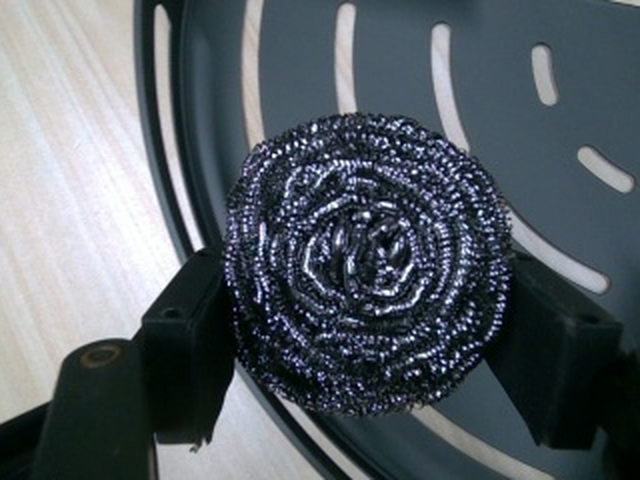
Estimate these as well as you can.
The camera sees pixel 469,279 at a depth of 6.9 cm.
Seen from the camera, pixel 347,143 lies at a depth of 6.9 cm.
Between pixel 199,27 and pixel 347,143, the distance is 15.1 cm.
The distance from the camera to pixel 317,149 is 6.9 cm.
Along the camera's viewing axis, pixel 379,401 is 7.1 cm out.
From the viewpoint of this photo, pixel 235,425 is 18.0 cm away.
